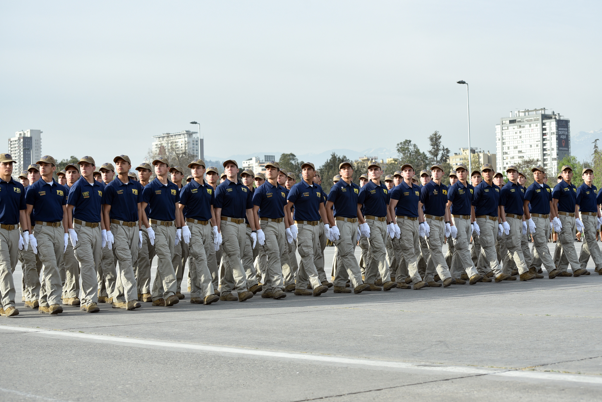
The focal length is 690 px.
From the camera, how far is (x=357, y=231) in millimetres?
13807

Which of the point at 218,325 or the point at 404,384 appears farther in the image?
the point at 218,325

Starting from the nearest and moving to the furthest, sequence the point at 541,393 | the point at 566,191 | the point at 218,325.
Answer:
the point at 541,393, the point at 218,325, the point at 566,191

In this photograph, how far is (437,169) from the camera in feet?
49.0

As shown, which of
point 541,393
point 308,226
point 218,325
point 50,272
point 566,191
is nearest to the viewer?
point 541,393

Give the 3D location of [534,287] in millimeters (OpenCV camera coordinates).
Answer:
(4501, 1664, 13250)

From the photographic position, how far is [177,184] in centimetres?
1298

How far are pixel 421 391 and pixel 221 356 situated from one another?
2442 millimetres

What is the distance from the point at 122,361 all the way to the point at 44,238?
4.98 m

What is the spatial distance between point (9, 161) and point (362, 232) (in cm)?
659

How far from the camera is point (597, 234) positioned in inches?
694

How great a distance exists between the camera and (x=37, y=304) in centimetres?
1183

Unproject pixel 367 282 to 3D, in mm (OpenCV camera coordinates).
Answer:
(1341, 1658, 13962)

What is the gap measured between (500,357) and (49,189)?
26.3 feet

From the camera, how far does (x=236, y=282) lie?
12314mm

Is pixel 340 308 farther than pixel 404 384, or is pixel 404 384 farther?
pixel 340 308

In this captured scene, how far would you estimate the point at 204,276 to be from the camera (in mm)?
12069

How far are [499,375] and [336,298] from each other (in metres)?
6.63

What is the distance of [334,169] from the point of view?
79874 millimetres

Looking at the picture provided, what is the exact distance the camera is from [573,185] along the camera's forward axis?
16.7 m

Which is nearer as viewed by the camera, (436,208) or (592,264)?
(436,208)

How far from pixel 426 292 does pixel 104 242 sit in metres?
5.94

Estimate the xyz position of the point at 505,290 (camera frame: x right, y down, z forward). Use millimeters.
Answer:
(3810, 1669, 12851)
